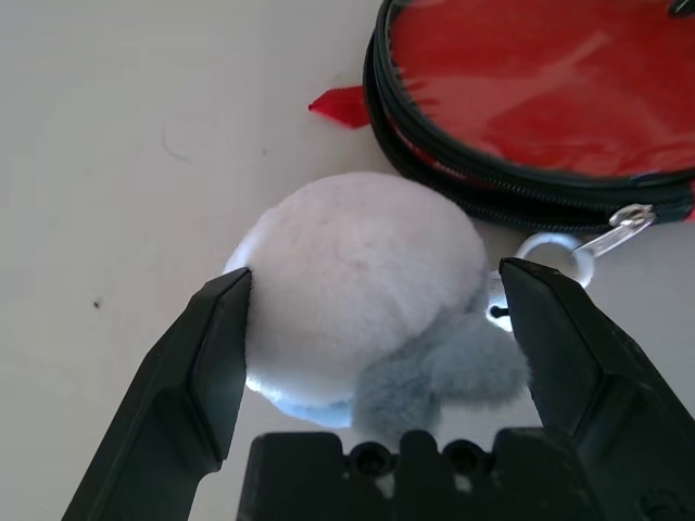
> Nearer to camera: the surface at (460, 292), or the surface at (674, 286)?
surface at (460, 292)
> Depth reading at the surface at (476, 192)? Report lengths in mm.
187
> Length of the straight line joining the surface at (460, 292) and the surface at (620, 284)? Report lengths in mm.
94
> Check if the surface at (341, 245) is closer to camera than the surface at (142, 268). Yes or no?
yes
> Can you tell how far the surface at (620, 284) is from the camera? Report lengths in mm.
170
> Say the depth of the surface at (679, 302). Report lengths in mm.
164
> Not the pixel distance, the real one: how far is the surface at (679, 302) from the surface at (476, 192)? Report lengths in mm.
88
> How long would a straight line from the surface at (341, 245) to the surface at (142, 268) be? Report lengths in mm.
131
